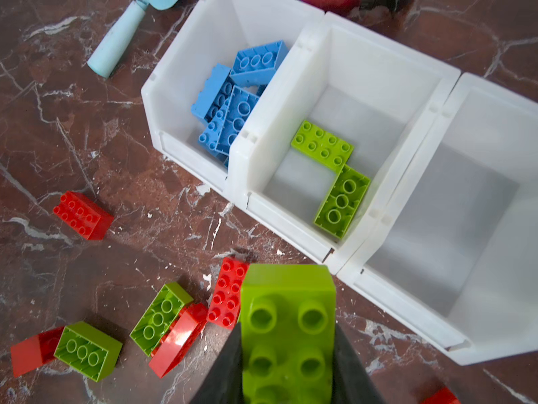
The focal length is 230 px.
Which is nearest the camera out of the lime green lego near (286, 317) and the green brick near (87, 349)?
the lime green lego
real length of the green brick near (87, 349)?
~2.7 inches
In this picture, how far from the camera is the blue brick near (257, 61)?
~9.8 inches
